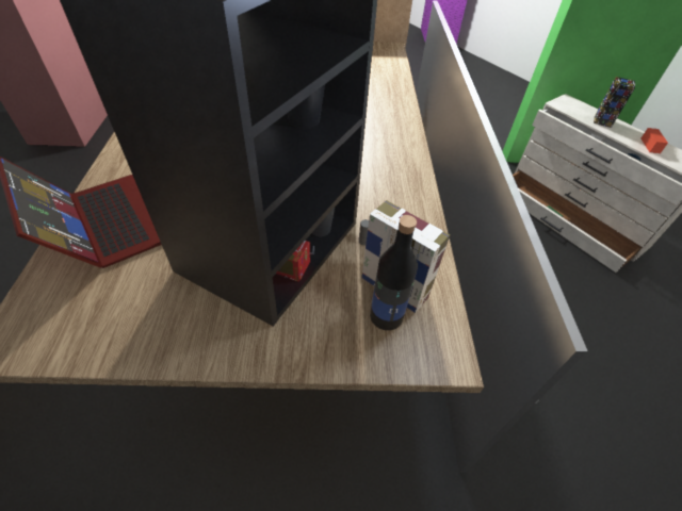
depth to the bottle at (394, 278) - 78.2 centimetres
distance from the laptop at (79, 217) to the bottle at (394, 278) - 85.5 centimetres
the laptop at (79, 217) depth from viewpoint - 108.6 centimetres
greater camera distance (the point at (231, 39), the point at (119, 508)) - the point at (119, 508)
closest between the point at (116, 228) and the point at (177, 364) - the point at (177, 364)
